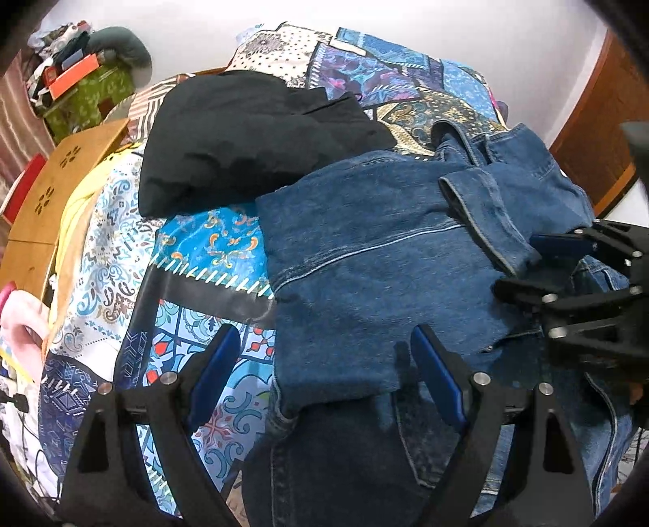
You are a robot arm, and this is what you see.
[request] Which of the blue patchwork bedspread located at (x=211, y=247) and the spot at (x=401, y=423) is at the front, depth-wise? Answer in a sentence.
[reply] The spot at (x=401, y=423) is closer to the camera.
[request] In three-dimensional space, how far apart are the spot at (x=325, y=56) and the blue patchwork bedspread located at (x=211, y=247) in cm? Tell me briefly.
[reply] roughly 45.2 centimetres
[request] Estimate how far from the lens the spot at (x=325, y=56) is. Use cm. Tell me briefly.
[reply] 38.3 centimetres or so.
